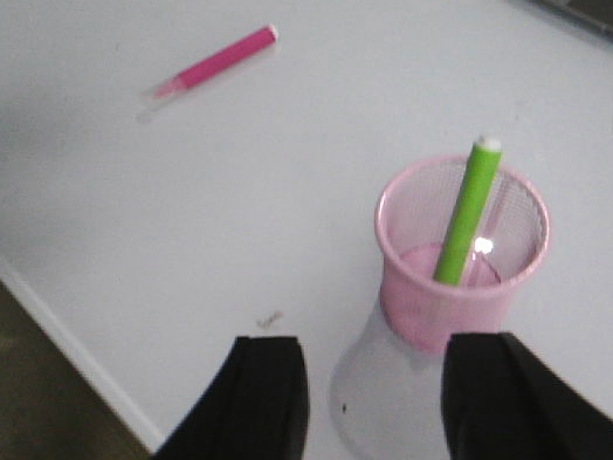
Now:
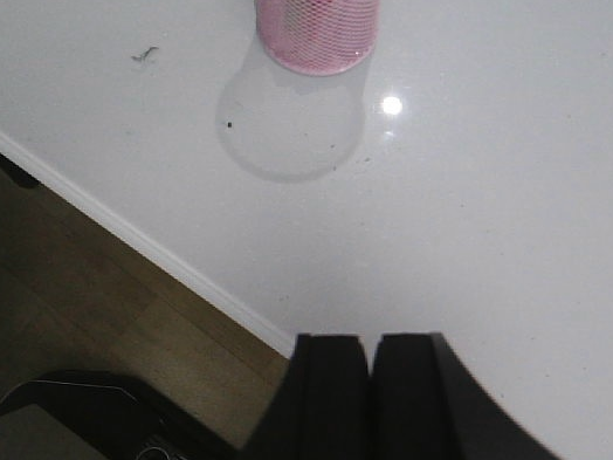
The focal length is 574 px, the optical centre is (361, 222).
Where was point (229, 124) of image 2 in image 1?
[344, 407]
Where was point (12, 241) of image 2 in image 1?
hidden
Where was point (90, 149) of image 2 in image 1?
hidden
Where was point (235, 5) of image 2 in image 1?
[358, 270]
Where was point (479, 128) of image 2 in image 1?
out of view
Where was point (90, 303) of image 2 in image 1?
hidden
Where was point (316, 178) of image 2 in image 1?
out of view
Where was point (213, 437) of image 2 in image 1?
out of view
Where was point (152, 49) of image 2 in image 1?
[276, 315]
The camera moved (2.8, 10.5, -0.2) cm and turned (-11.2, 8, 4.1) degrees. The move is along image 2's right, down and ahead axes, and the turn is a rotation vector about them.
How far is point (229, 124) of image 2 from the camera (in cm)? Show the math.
Same point in image 1: (344, 407)
Lens distortion: small
With the camera's turn undone = (344, 407) rotated by (11.2, -8, -4.1) degrees = (274, 294)
Disparity in y = 294 − 124 = 170 px
Pixels from centre = 294 − 222 = 72 px
Depth = (focal length × move down − pixels from centre × move ahead) ÷ disparity = (574 × 10.5 − 72 × (-0.2)) ÷ 170 = (6027 − (-14.4)) ÷ 170 = 6041.4 ÷ 170 = 35.5 cm
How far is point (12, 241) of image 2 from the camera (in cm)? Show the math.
Same point in image 1: hidden, so can't triangulate
Estimated depth ≈ 109.7 cm
